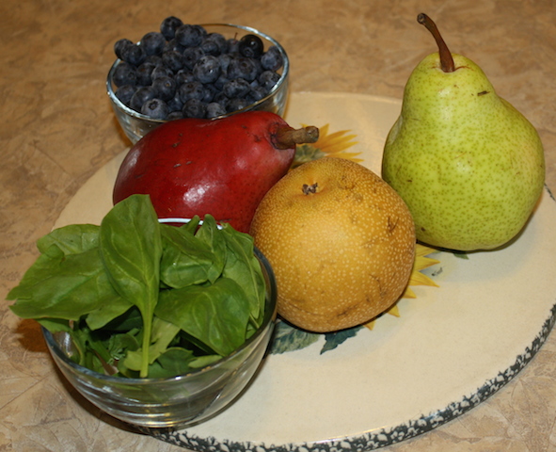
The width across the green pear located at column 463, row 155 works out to 8.0cm.
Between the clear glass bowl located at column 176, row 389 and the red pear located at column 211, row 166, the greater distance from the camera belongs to the red pear.
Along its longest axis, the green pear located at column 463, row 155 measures 12.2cm.
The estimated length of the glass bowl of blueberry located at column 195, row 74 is 11.0cm.
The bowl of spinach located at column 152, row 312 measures 10.8cm across.
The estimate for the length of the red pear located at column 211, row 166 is 10.8cm.
